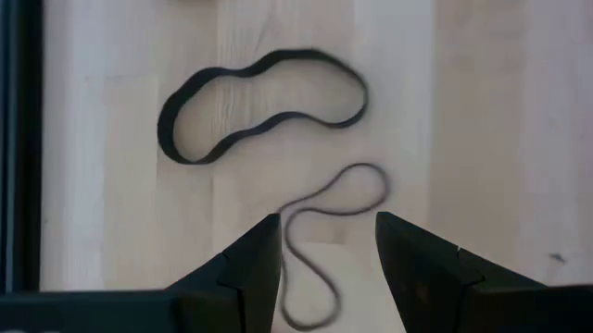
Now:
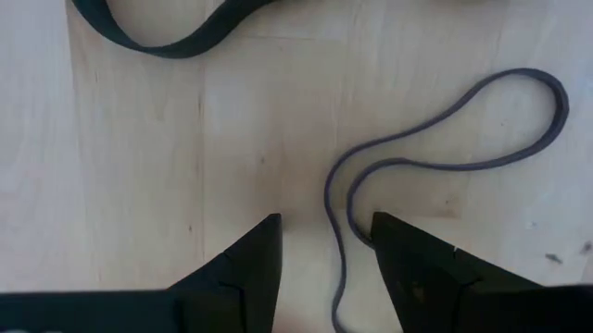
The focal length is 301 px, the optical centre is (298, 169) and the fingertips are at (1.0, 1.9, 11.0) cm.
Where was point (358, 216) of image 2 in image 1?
[291, 242]
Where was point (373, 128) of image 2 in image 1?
[295, 194]
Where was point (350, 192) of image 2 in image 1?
[286, 228]
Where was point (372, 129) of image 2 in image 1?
[294, 194]
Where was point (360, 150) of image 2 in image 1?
[289, 205]
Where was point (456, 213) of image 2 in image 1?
[343, 241]
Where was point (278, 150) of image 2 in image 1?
[251, 207]
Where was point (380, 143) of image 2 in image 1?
[299, 201]
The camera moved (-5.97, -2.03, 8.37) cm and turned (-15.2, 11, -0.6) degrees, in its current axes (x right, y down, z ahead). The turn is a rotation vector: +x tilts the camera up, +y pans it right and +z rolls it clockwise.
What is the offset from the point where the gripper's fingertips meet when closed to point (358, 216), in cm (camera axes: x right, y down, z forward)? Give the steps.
Match in image 1: (291, 242)
Lens distortion: small
Without the rotation = (291, 242) rotated by (15.2, -11, 0.6) degrees = (233, 161)
Disparity in x = 233 - 358 = -125 px
Pixels from centre = 233 - 298 = -65 px
Depth = (focal length · move right - pixels from centre · move ahead) / disparity = (301 · (-5.97) - (-65) · 8.37) / (-125) = (-1796.97 - (-544.05)) / (-125) = -1252.92 / (-125) = 10.0 cm
Right of the camera = (x - centre x) · depth / focal length = (358 - 298) · 10.0 / 301 = 2.0 cm
Down from the camera = (y - centre y) · depth / focal length = (216 - 169) · 10.0 / 301 = 1.6 cm
From the fingertips = (right, down, depth) - fingertips = (2.0, 1.6, 10.0) - (1.0, 1.9, 11.0) = (1.0, -0.3, -1.0) cm
Would closing now pinch that exact spot? yes
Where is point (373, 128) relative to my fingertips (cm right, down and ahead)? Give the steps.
Match in image 1: (295, 194)
Lens distortion: small
Without the rotation = (295, 194) rotated by (15.2, -11, 0.6) degrees = (236, 113)
Disparity in x = 236 - 373 = -137 px
Pixels from centre = 236 - 298 = -62 px
Depth = (focal length · move right - pixels from centre · move ahead) / disparity = (301 · (-5.97) - (-62) · 8.37) / (-137) = (-1796.97 - (-518.94)) / (-137) = -1278.03 / (-137) = 9.3 cm
Right of the camera = (x - centre x) · depth / focal length = (373 - 298) · 9.3 / 301 = 2.3 cm
Down from the camera = (y - centre y) · depth / focal length = (128 - 169) · 9.3 / 301 = -1.3 cm
From the fingertips = (right, down, depth) - fingertips = (2.3, -1.3, 9.3) - (1.0, 1.9, 11.0) = (1.3, -3.2, -1.7) cm
Would closing now pinch that exact spot? no
